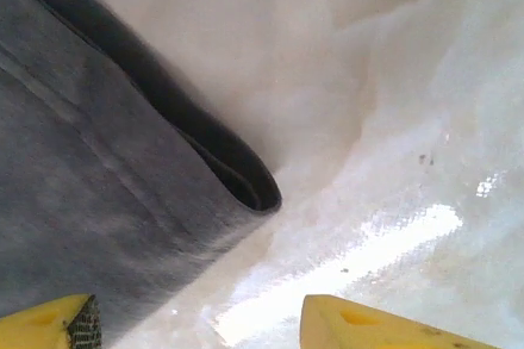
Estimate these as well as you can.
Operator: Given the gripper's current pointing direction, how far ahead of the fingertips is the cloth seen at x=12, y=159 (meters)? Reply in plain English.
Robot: 0.061 m in the pointing direction.
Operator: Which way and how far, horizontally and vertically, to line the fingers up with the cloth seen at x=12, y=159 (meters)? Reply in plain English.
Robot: The offset is 0.058 m to the left and 0.004 m up.
